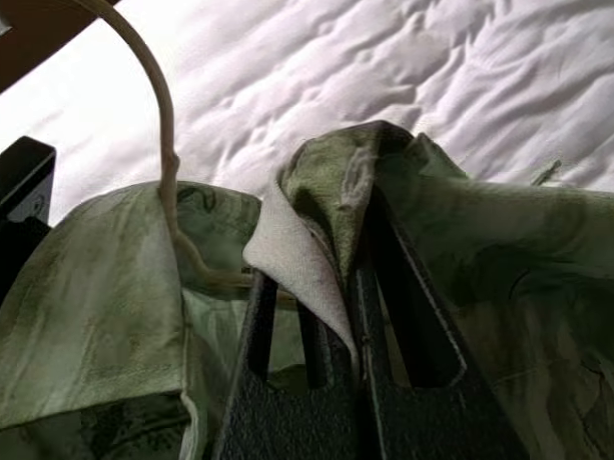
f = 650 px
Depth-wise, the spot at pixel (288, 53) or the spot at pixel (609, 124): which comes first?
the spot at pixel (609, 124)

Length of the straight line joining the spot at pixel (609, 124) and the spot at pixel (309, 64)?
30.0 cm

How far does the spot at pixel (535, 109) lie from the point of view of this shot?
57.1 cm

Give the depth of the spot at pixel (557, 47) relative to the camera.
59.6 cm

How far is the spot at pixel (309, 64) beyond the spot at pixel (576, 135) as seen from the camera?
13.5 cm

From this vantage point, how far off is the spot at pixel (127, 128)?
72.0 cm

